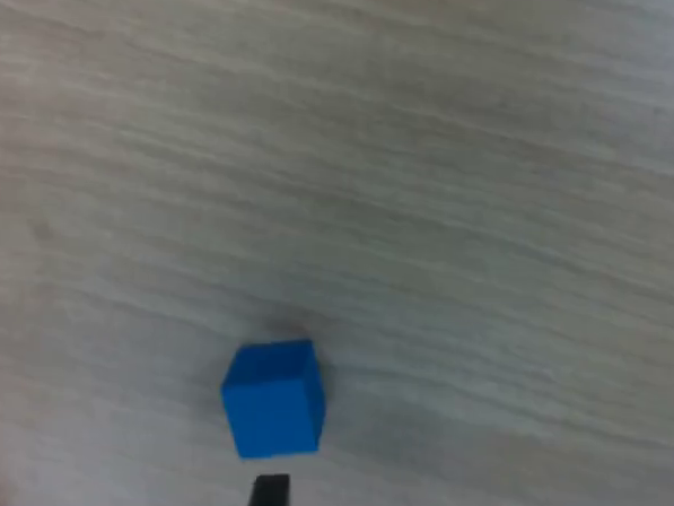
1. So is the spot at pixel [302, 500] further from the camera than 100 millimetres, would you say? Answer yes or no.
Yes.
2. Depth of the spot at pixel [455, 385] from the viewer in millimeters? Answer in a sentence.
The spot at pixel [455, 385] sits about 226 millimetres away.
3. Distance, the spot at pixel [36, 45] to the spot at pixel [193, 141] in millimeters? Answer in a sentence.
They're about 52 millimetres apart.
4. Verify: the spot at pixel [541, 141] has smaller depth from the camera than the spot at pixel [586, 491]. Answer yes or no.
Yes.
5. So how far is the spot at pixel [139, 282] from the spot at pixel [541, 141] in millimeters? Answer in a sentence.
I get 132 millimetres.
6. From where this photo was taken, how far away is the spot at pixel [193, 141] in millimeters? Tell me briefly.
Looks like 209 millimetres.
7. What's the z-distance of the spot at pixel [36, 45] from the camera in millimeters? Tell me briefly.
205 millimetres from the camera.
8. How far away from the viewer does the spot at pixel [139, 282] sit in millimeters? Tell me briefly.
Roughly 225 millimetres.
